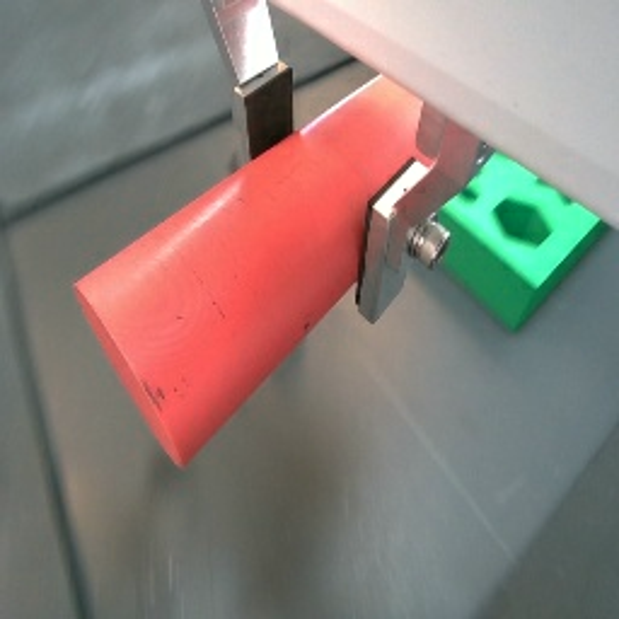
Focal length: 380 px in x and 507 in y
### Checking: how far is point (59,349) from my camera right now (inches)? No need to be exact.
14 in, roughly.

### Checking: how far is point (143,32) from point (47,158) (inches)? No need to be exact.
roughly 7 in

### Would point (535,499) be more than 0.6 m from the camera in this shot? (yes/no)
No

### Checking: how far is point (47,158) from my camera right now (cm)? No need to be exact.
44 cm.

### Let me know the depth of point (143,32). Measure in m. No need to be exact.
I'd estimate 0.48 m.

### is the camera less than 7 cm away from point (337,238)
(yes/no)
No

